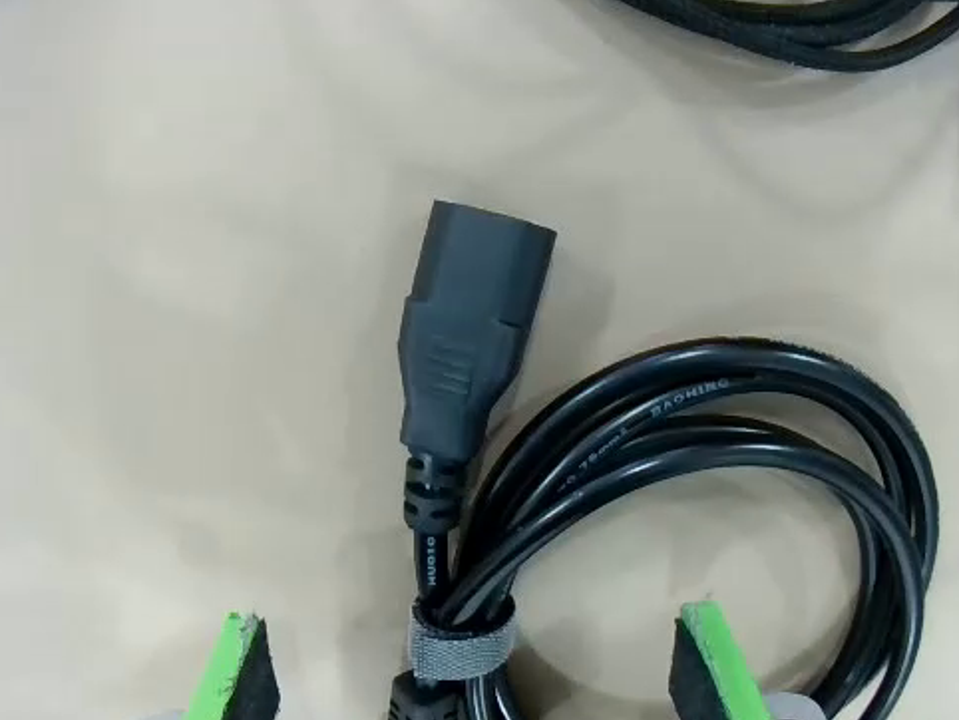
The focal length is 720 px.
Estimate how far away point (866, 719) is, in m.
0.155
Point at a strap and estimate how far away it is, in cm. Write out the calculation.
Position in the image: (460, 649)
Opposite edges: (408, 643), (514, 643)
Size in the image = 514 - 408 = 106 px
Actual size ≈ 2.2 cm
Distance = focal length · actual size / size in the image = 720 · 2.2 / 106 = 14.9 cm
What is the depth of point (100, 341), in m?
0.136
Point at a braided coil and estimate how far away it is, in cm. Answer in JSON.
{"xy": [733, 8], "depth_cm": 11.6}
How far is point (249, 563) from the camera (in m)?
0.155
